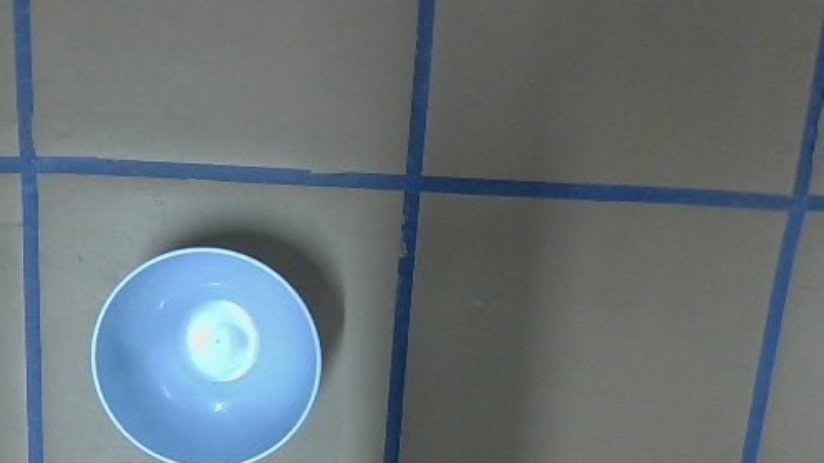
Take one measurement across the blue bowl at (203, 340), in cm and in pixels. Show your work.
Actual size ≈ 13.4 cm
Edge pixels: (92, 358), (320, 358)
Size in the image = 320 - 92 = 228 px
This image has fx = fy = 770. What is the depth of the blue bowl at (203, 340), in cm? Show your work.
Distance from the camera = focal length × actual size / size in the image = 770 × 13.4 / 228 = 45.3 cm
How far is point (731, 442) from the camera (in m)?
0.515
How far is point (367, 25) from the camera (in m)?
0.456
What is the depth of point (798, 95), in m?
0.468
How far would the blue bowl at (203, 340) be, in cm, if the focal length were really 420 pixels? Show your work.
Distance from the camera = focal length × actual size / size in the image = 420 × 13.4 / 228 = 24.7 cm
